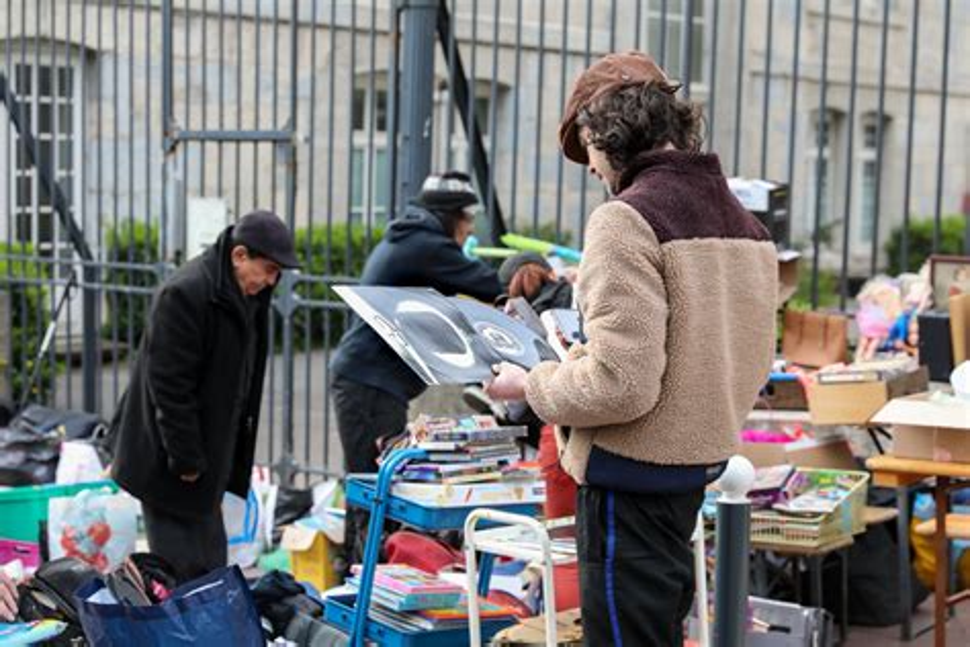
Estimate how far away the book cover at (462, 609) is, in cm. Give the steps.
Edge pixels: (419, 615), (513, 607)
Physical size ≈ 28.4 cm
Size in the image = sqrt((513 - 419)^2 + (615 - 607)^2) = 94 px
Focal length ≈ 1670 px
Depth = focal length * physical size / size in the image = 1670 * 28.4 / 94 = 504.6 cm
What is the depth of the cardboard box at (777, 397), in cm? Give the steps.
Edge pixels: (755, 405), (807, 405)
Physical size ≈ 20.7 cm
Size in the image = 807 - 755 = 52 px
Depth = focal length * physical size / size in the image = 1670 * 20.7 / 52 = 664.8 cm
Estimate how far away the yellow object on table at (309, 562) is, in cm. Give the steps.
Edge pixels: (320, 530), (320, 592)
Physical size ≈ 26.1 cm
Size in the image = 592 - 530 = 62 px
Depth = focal length * physical size / size in the image = 1670 * 26.1 / 62 = 703.0 cm
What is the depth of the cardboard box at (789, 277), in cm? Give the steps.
Edge pixels: (785, 249), (785, 304)
Physical size ≈ 22.0 cm
Size in the image = 304 - 249 = 55 px
Depth = focal length * physical size / size in the image = 1670 * 22.0 / 55 = 668.0 cm
